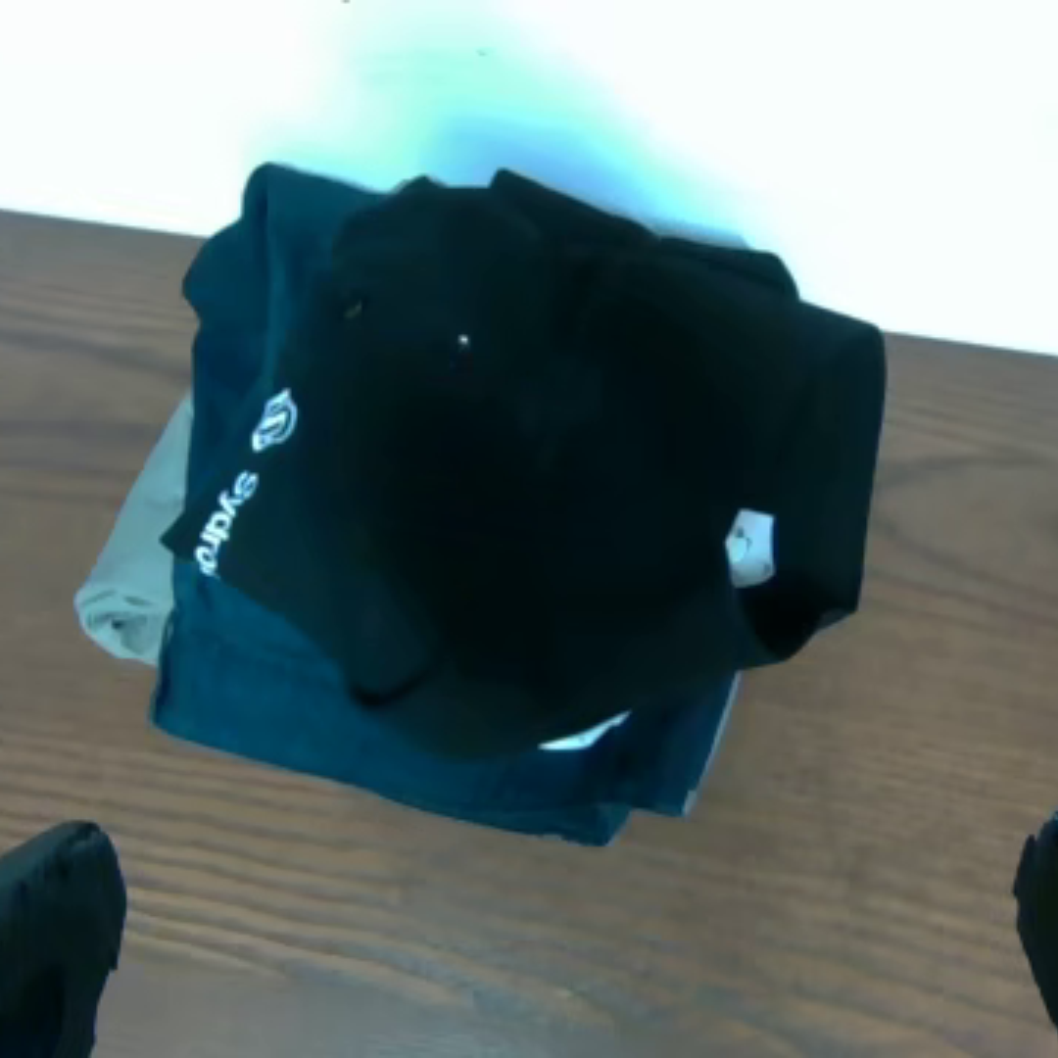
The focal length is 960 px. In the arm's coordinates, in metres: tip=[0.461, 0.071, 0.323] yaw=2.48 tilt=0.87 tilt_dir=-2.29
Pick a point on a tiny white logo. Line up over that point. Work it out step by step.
Tiny white logo: pixel (277, 421)
Where the gripper would land: (518, 927)
Offset right in the image ≈ -0.091 m
Offset up in the image ≈ 0.161 m
Image right, in the arm's axes = (cos(yaw), sin(yaw)) = (cos(2.48), sin(2.48)) = (-0.789, 0.614)
Image up, in the arm's axes = (-sin(yaw), cos(yaw)) = (-0.614, -0.789)
Move = offset right × image right + offset up × image up = -0.091 × (-0.789, 0.614) + 0.161 × (-0.614, -0.789) = (-0.027, -0.183) m
New position = tip + move = (0.461, 0.071) + (-0.027, -0.183) = (0.434, -0.112) m
Distance to move = √((-0.027)² + (-0.183)²) = 0.185 m
Lined up before moving (within 0.02 m)? 0.185 ≥ 0.02, so no
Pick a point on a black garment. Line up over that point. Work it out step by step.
Black garment: pixel (562, 386)
Where the gripper would land: (518, 927)
Offset right in the image ≈ 0.009 m
Offset up in the image ≈ 0.181 m
Image right, in the arm's axes = (cos(yaw), sin(yaw)) = (cos(2.48), sin(2.48)) = (-0.789, 0.614)
Image up, in the arm's axes = (-sin(yaw), cos(yaw)) = (-0.614, -0.789)
Move = offset right × image right + offset up × image up = 0.009 × (-0.789, 0.614) + 0.181 × (-0.614, -0.789) = (-0.118, -0.137) m
New position = tip + move = (0.461, 0.071) + (-0.118, -0.137) = (0.343, -0.066) m
Distance to move = √((-0.118)² + (-0.137)²) = 0.181 m
Lined up before moving (within 0.02 m)? 0.181 ≥ 0.02, so no
